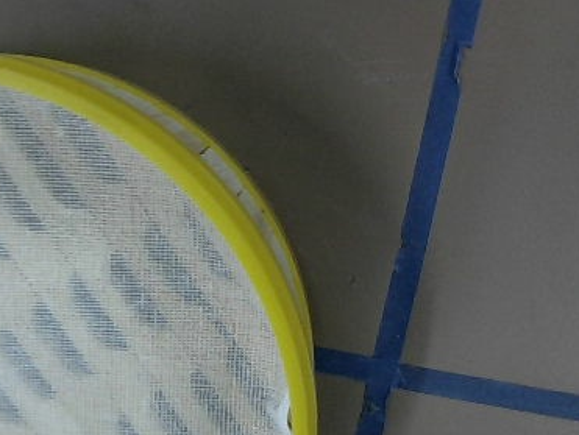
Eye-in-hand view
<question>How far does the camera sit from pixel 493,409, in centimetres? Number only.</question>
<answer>25.8</answer>
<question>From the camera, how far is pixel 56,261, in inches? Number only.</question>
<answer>9.0</answer>
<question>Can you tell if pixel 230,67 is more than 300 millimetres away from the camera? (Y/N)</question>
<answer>N.</answer>
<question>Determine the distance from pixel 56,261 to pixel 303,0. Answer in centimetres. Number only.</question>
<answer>11.5</answer>
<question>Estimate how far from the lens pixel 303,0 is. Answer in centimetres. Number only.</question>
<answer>23.7</answer>
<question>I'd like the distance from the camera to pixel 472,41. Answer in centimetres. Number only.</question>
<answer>23.9</answer>
